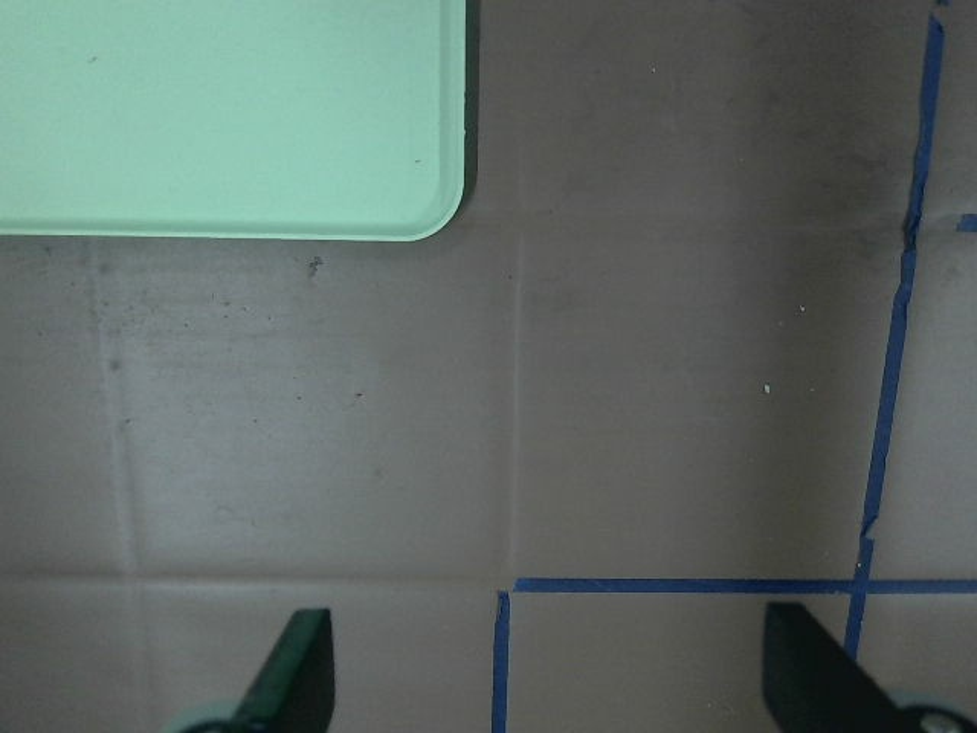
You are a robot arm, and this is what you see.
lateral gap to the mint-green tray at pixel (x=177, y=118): 19.0 cm left
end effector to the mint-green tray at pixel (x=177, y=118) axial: 25.2 cm
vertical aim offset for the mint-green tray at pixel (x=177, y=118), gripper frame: 17.2 cm up
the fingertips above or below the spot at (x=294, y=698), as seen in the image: above
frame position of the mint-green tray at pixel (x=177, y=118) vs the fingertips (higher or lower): higher
